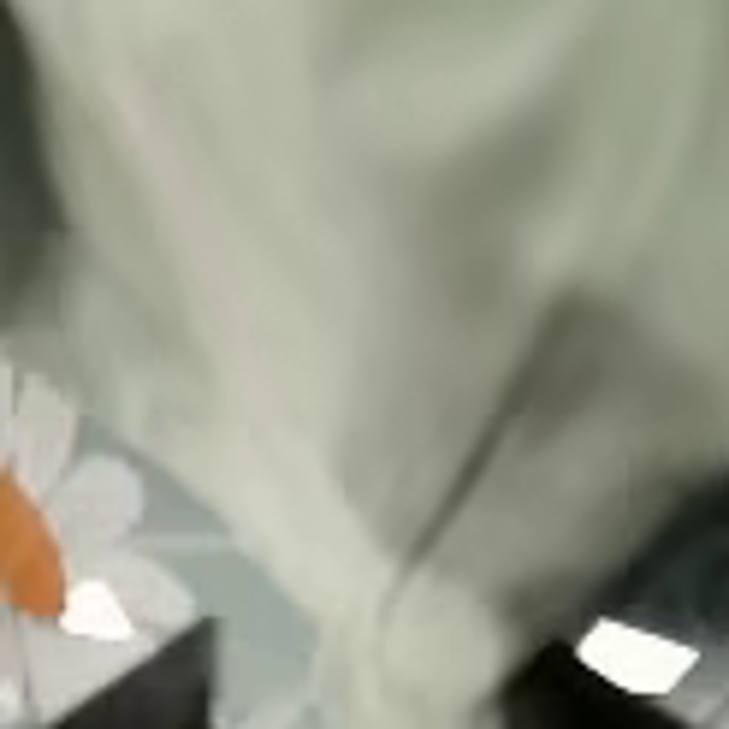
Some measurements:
- the surface at x=400, y=50 camera range: 0.128 metres
- the surface at x=554, y=678 camera range: 0.159 metres
- the surface at x=14, y=690 camera range: 0.291 metres
- the surface at x=631, y=720 camera range: 0.150 metres
- the surface at x=145, y=684 camera range: 0.165 metres
- the surface at x=133, y=643 camera range: 0.241 metres
- the surface at x=566, y=8 depth (from camera): 0.119 metres
